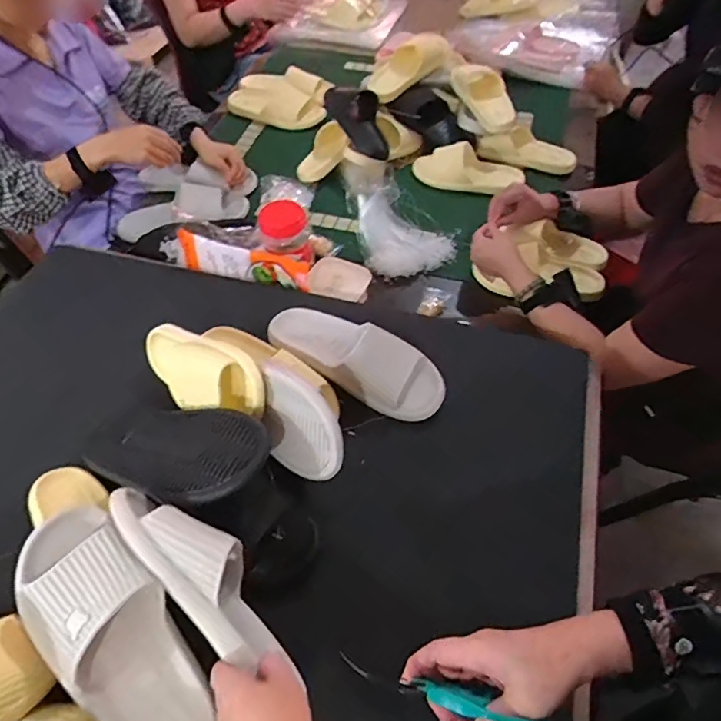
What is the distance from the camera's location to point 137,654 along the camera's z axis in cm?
47.8

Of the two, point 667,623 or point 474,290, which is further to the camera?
point 474,290

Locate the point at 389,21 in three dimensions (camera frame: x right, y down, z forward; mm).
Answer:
(104, -1218, 1873)

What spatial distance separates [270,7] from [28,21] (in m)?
1.058

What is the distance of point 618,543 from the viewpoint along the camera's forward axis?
147.6cm

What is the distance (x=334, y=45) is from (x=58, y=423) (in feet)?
4.902

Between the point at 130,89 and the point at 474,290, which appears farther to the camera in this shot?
the point at 130,89

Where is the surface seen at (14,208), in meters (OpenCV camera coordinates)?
(-0.652, -0.286, 0.980)

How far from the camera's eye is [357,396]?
73.7 centimetres

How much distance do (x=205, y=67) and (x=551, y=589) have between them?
208.5 centimetres

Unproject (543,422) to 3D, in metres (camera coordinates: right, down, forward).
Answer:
(0.269, 0.091, 0.768)

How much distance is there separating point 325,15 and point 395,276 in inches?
49.68

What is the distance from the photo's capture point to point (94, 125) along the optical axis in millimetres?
1158

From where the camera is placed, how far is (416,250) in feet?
3.474

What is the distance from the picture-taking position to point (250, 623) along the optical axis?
1.789ft

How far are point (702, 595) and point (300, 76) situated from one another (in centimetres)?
156.0

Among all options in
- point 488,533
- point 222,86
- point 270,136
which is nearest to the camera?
point 488,533

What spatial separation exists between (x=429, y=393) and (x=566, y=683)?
0.404 metres

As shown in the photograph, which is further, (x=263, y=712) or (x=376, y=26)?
(x=376, y=26)

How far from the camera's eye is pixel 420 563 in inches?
25.16

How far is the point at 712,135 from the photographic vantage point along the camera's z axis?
0.859m

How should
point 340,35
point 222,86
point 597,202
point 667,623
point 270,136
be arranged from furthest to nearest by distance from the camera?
point 222,86 → point 340,35 → point 270,136 → point 597,202 → point 667,623

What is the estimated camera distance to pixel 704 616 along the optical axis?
1.287ft
